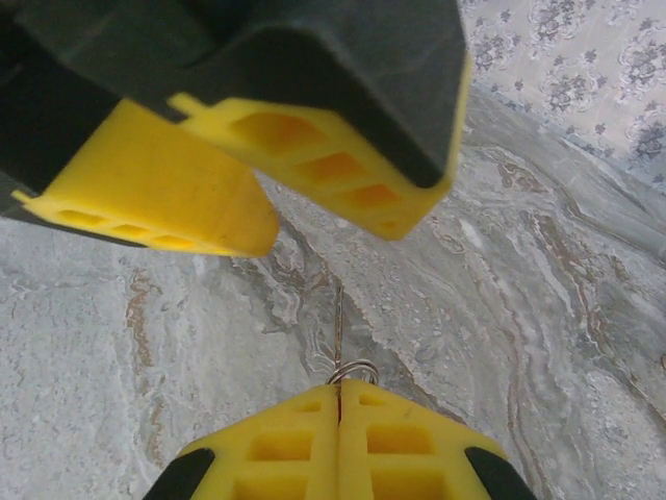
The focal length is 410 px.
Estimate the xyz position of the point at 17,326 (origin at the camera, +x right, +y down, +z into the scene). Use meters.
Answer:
(-0.180, 0.043, 0.229)

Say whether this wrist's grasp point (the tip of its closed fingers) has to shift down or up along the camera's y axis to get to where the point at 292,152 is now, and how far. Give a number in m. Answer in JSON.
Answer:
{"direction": "up", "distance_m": 0.049}

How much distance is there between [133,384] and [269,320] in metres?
0.08

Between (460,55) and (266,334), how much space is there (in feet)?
0.71

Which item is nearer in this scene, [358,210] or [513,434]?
[358,210]

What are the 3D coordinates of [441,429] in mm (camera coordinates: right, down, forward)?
(18, 31, 69)

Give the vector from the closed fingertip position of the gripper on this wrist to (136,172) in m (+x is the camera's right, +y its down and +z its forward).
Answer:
(-0.047, -0.054, 0.001)

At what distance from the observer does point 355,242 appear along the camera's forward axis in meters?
0.32

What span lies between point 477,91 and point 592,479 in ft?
1.52

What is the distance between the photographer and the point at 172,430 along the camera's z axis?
209mm

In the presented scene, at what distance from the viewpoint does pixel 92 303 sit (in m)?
0.25

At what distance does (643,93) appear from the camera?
45.5cm

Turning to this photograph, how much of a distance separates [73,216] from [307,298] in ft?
0.64

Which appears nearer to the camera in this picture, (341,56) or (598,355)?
(341,56)

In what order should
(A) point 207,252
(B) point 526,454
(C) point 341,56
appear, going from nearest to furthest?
(C) point 341,56, (A) point 207,252, (B) point 526,454

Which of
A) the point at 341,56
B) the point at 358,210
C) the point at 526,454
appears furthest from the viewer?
the point at 526,454

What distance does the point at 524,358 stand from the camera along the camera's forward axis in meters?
0.28

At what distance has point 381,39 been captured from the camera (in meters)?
0.04

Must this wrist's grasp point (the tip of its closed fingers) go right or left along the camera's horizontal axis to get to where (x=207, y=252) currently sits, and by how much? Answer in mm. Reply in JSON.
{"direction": "left", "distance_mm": 37}

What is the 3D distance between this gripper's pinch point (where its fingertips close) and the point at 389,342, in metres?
0.18

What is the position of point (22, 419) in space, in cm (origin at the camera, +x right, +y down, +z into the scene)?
(-15.5, 8.4, 20.0)

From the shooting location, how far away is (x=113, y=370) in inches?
8.77

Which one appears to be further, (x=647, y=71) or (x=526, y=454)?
(x=647, y=71)

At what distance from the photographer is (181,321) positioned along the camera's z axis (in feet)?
0.82

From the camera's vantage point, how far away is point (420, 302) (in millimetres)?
293

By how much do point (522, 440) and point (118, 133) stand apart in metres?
0.26

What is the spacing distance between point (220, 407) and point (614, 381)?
26.4cm
